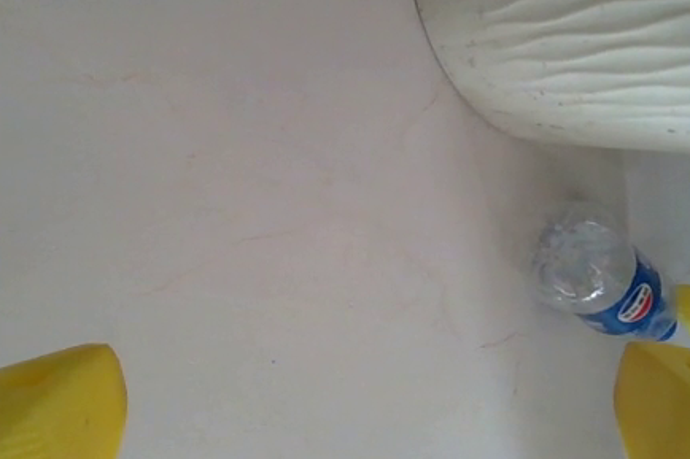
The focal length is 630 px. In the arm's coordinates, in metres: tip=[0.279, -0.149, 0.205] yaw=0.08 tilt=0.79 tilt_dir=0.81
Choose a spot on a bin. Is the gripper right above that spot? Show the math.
Bin: at (598, 2)
Spot straight below the gripper: (81, 253)
Gap right in the image ≈ 0.170 m
Gap up in the image ≈ 0.099 m
Image right, in the arm's axes = (cos(yaw), sin(yaw)) = (cos(0.08), sin(0.08)) = (0.997, 0.080)
Image up, in the arm's axes = (-sin(yaw), cos(yaw)) = (-0.080, 0.997)
Move = gap right * image right + gap up * image up = 0.170 * (0.997, 0.080) + 0.099 * (-0.080, 0.997) = (0.162, 0.112) m
Goal = tip + move = (0.279, -0.149) + (0.162, 0.112) = (0.441, -0.037) m
Distance to move = sqrt(0.162^2 + 0.112^2) = 0.197 m
Lined up (within 0.02 m)? 0.197 >= 0.02, so no
